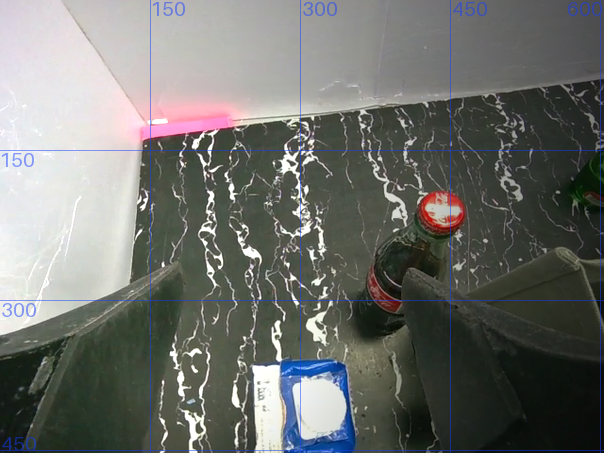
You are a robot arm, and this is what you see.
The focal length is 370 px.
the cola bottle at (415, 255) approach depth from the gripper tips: 0.076 meters
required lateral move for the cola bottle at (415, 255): right
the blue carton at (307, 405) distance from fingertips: 0.116 meters
